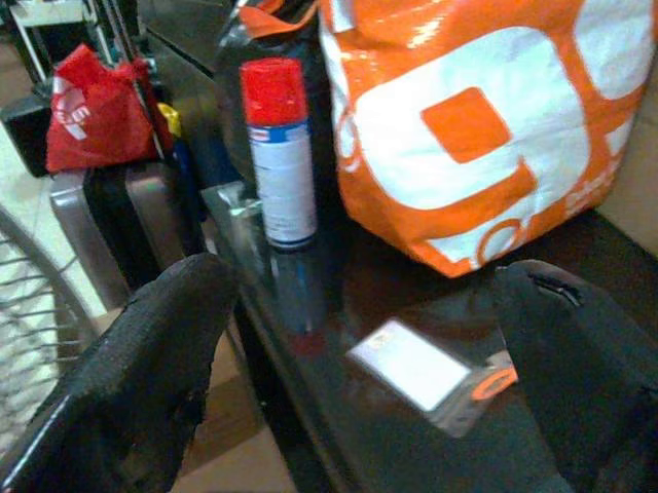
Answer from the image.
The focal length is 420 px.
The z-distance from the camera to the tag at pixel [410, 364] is 33.9 centimeters.
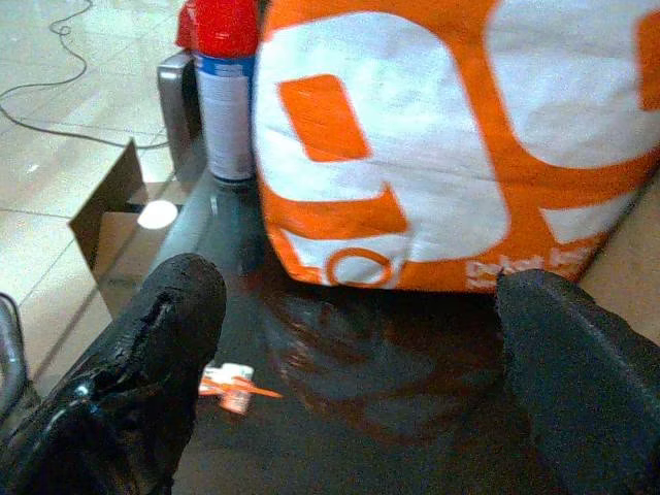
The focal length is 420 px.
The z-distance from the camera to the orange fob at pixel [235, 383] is 30.2 centimeters.
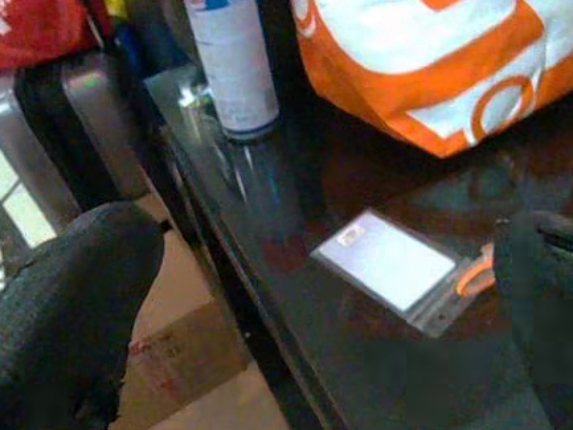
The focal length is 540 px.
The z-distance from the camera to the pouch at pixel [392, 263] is 36.3 centimeters.
